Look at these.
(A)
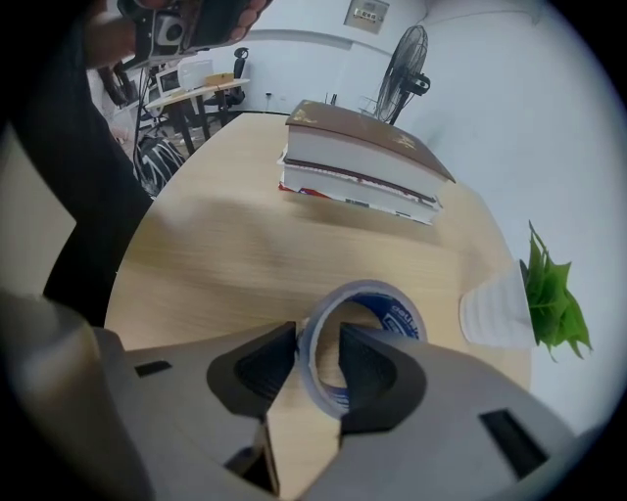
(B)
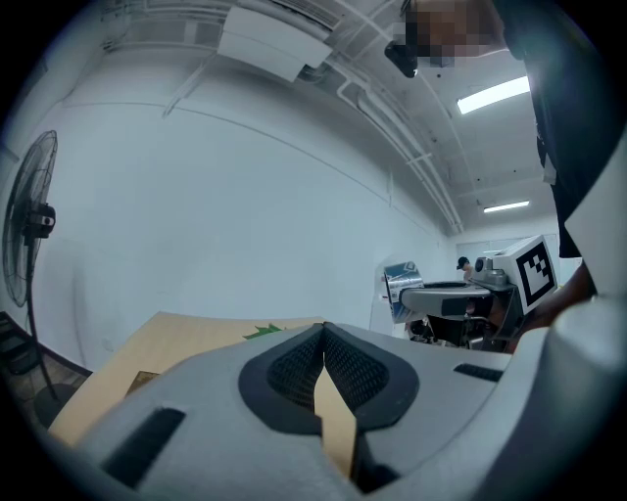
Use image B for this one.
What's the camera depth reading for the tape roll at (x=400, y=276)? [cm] 19.0
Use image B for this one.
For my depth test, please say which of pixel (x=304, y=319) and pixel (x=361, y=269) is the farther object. pixel (x=361, y=269)
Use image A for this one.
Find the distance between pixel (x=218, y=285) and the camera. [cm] 12.1
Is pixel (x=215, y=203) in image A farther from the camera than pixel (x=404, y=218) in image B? Nope
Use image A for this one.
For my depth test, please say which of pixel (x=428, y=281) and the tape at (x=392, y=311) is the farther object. pixel (x=428, y=281)
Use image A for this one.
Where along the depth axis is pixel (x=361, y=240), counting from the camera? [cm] 17.6
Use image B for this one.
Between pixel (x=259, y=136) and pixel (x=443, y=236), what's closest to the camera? pixel (x=259, y=136)
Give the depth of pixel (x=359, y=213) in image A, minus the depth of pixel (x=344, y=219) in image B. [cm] -120.6
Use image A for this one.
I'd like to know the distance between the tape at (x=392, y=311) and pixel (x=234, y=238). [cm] 17.0
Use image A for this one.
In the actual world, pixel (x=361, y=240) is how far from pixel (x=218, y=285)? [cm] 16.2
